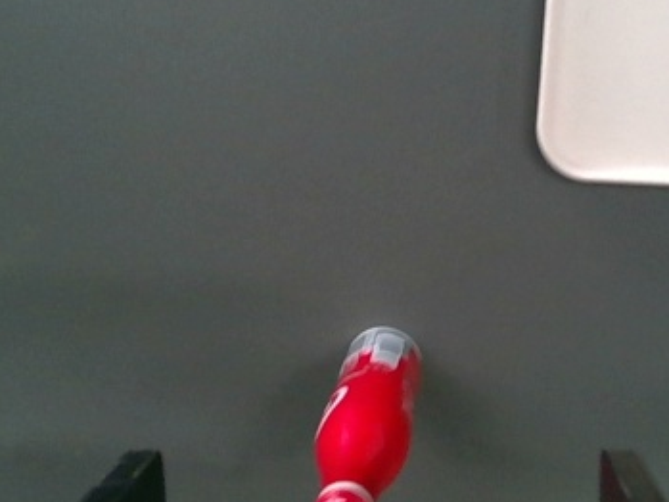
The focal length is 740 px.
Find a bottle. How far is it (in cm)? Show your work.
Location: (363, 437)
Endpoints: (318, 426), (405, 460)
Span in pixels = √((405 − 318)² + (460 − 426)²) = 93 px
True span ≈ 5.1 cm
Depth = focal length × true span ÷ span in pixels = 740 × 5.1 ÷ 93 = 40.6 cm
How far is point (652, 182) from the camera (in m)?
0.47
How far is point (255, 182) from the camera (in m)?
0.49
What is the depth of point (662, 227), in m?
0.48
